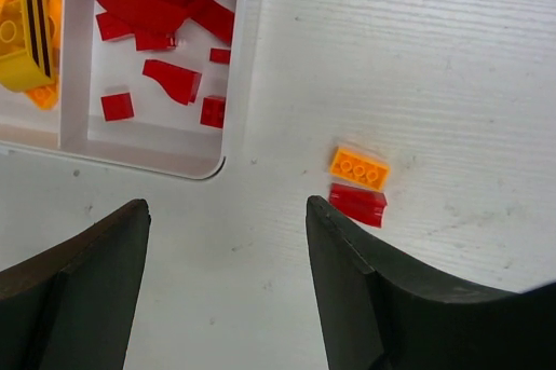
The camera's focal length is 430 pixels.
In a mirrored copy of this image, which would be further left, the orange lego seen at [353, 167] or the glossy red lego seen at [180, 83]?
the orange lego
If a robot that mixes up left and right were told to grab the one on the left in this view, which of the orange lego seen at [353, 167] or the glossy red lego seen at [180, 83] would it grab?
the orange lego
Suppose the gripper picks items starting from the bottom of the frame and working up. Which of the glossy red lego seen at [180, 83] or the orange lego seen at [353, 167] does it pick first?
the orange lego
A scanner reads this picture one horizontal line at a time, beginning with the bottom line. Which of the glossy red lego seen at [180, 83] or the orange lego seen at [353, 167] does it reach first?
the orange lego
